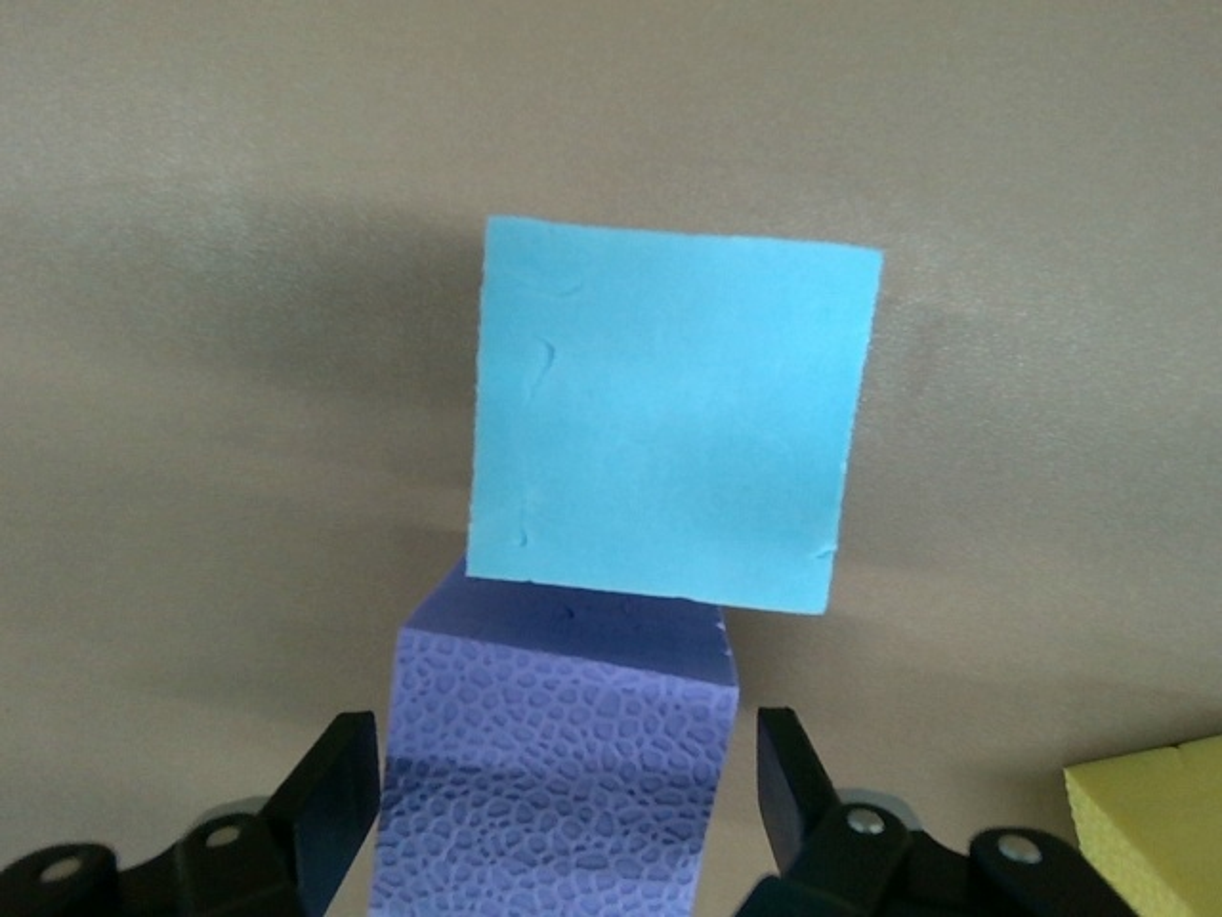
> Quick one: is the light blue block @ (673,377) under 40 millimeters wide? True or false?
False.
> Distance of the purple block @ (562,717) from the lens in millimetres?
About 128 millimeters.
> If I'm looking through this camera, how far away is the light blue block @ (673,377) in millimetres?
About 117 millimeters.
